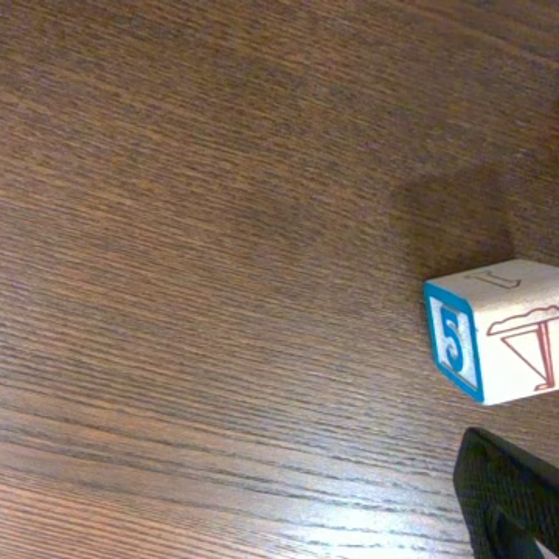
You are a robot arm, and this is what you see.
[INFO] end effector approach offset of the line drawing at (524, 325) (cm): 4.0
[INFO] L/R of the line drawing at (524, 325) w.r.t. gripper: right
